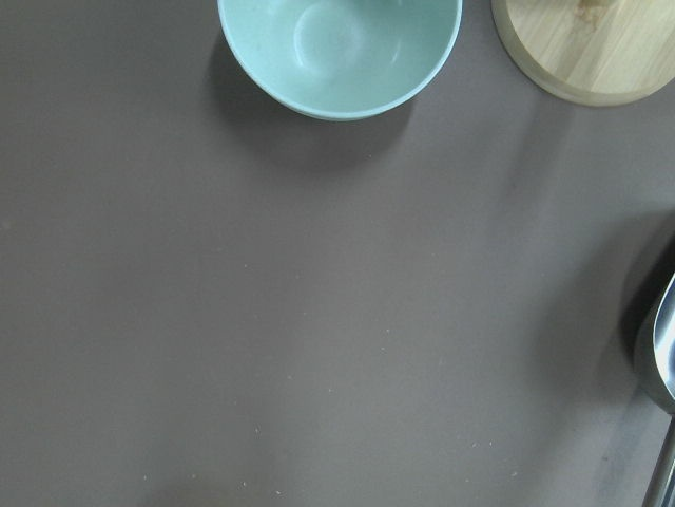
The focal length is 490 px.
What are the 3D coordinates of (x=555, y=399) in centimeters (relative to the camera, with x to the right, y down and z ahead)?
(14.5, 9.9, 32.6)

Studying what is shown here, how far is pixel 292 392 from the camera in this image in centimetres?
31.7

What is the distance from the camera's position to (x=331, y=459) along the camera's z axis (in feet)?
1.041

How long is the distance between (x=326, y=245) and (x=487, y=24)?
0.604 feet

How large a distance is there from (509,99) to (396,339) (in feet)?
0.583

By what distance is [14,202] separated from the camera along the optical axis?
0.309 m

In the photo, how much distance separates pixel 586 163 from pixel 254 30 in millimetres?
233

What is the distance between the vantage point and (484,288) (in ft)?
1.064

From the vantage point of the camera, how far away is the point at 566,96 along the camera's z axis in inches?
12.88

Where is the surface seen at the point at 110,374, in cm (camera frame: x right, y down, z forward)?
(-14.6, 7.8, 31.1)

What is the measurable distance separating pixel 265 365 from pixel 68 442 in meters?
0.133

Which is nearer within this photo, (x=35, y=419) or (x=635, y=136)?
(x=35, y=419)

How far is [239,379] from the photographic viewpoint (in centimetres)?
31.5

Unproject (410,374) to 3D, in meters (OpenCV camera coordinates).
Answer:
(0.047, 0.081, 0.321)

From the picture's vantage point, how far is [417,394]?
0.321m

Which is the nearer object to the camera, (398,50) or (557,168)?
(398,50)

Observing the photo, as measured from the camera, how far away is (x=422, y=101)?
0.324 m

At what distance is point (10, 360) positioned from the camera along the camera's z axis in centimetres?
30.7

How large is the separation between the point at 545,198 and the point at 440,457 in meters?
0.186

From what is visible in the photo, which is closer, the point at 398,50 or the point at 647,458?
the point at 398,50

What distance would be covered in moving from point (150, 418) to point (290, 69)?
240 millimetres
